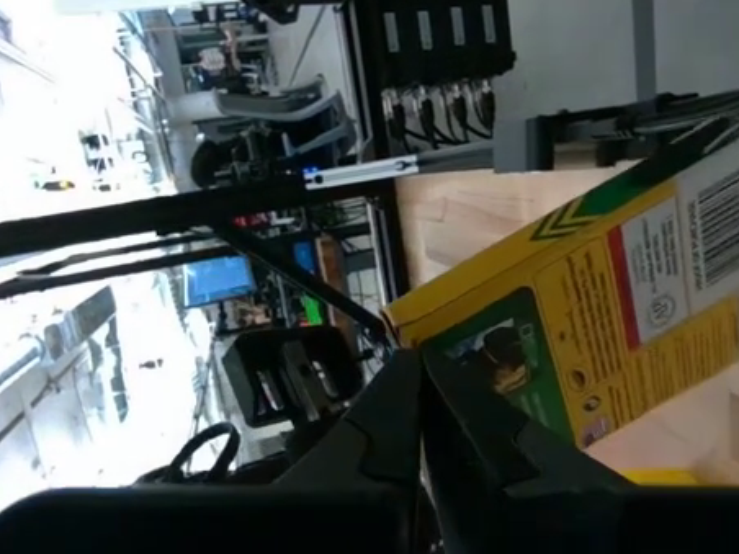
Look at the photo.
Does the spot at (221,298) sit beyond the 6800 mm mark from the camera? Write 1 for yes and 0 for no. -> 0
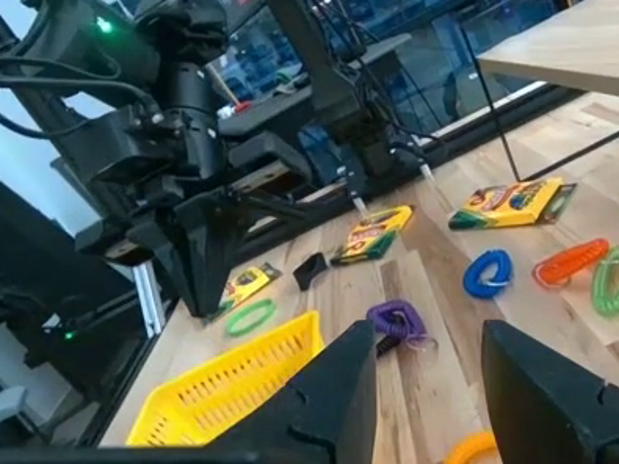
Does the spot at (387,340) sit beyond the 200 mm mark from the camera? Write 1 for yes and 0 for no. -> 1
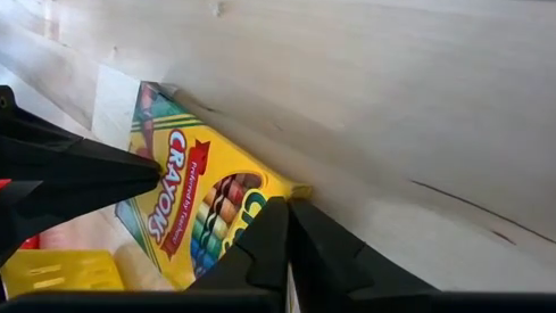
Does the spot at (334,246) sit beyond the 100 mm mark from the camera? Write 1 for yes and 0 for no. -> 0
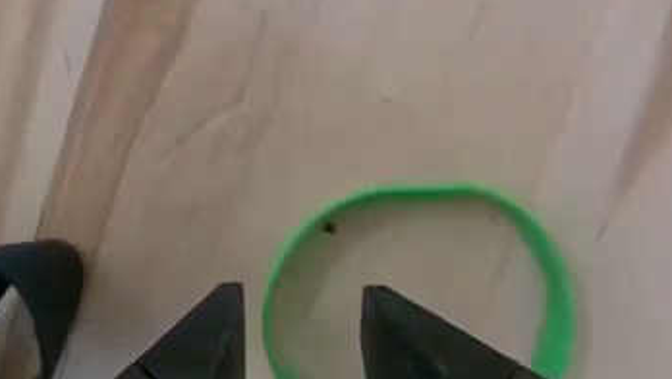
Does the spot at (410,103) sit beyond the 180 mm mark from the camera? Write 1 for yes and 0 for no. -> 0
